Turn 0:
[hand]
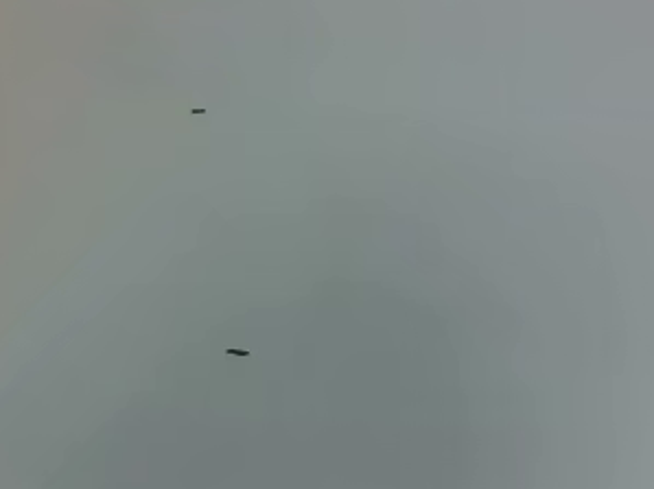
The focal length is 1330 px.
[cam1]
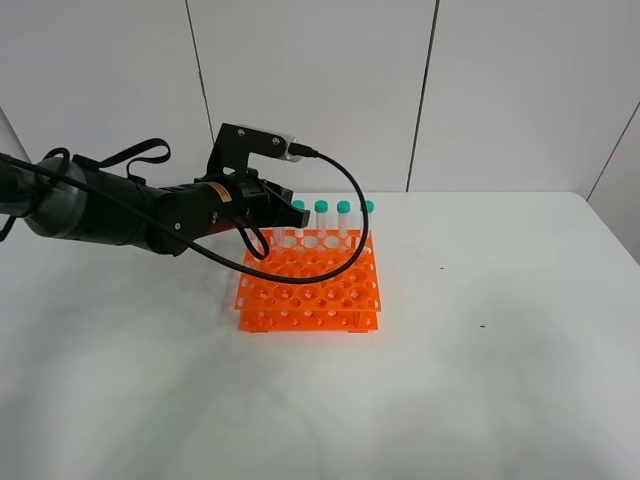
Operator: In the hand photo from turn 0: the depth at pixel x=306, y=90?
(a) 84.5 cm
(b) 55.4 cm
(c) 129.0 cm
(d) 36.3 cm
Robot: b
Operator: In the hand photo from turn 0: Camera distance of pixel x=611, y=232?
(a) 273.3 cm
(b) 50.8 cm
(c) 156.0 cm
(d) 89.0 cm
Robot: b
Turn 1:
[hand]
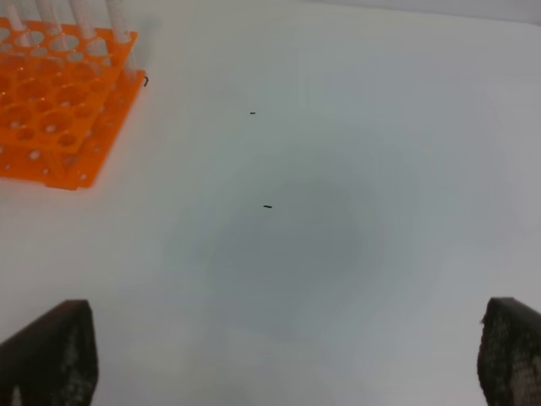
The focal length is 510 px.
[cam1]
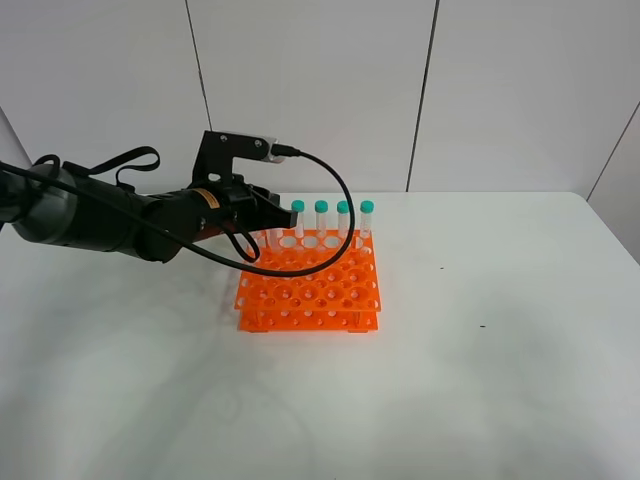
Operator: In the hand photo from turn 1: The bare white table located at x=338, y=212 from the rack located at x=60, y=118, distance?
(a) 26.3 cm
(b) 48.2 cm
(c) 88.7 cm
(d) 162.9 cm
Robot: a
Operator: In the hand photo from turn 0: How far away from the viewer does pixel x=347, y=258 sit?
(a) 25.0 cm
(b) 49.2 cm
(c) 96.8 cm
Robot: b
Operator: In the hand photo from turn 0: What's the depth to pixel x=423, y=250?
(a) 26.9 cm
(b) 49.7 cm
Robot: b
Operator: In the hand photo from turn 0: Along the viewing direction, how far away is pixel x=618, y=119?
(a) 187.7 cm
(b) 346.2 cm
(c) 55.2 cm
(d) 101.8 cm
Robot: c
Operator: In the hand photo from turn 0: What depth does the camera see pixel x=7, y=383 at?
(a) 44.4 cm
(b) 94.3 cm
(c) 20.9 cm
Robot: a
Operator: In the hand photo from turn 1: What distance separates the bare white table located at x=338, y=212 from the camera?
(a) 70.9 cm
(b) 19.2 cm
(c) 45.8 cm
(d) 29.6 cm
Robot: c
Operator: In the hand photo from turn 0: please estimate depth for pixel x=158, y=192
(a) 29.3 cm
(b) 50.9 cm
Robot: b
